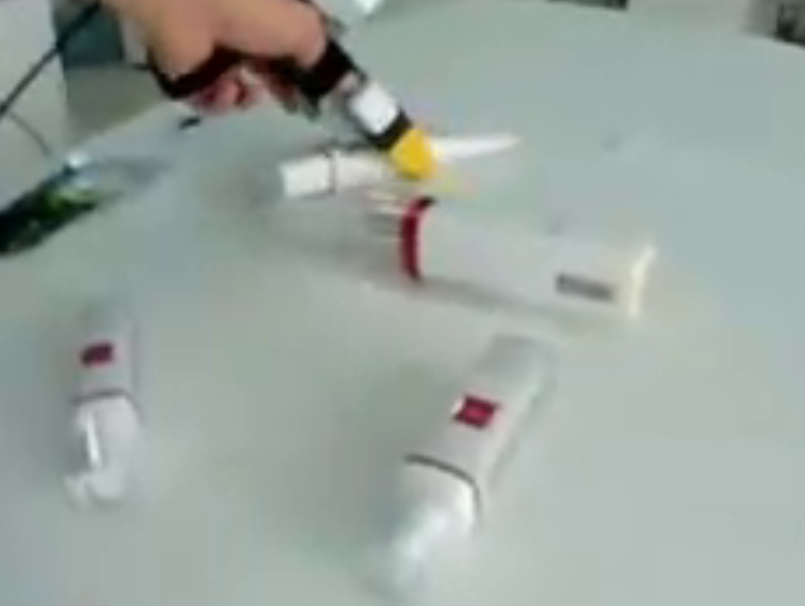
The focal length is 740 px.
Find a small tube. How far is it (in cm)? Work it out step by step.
Location: (456, 460)
Edge pixels: (421, 442), (495, 481)
Size in the image = sqrt((495 - 421)**2 + (481 - 442)**2) = 84 px
True size ~ 2.9 cm
Depth = focal length * true size / size in the image = 740 * 2.9 / 84 = 25.5 cm
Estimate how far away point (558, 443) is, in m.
0.294
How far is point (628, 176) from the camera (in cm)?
50.5
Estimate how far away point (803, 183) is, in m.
0.515
